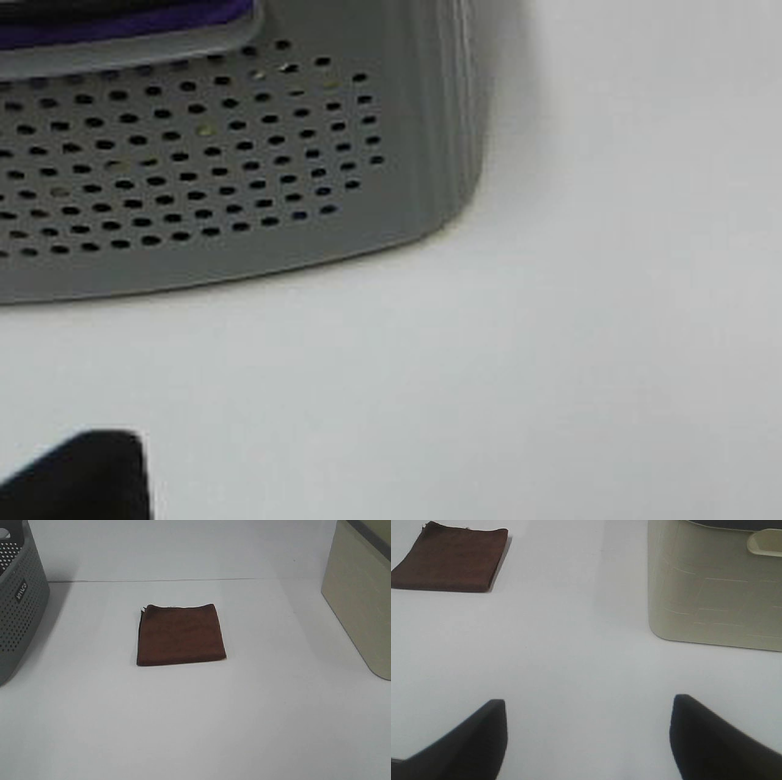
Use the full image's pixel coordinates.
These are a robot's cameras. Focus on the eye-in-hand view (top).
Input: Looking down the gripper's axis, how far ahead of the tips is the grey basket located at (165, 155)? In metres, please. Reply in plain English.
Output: The approach depth from the fingertips to the grey basket located at (165, 155) is about 0.252 metres.
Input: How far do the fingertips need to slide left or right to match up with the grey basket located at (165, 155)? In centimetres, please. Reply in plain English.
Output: The off-center distance of the grey basket located at (165, 155) from the gripper centerline is 12.2 centimetres left.
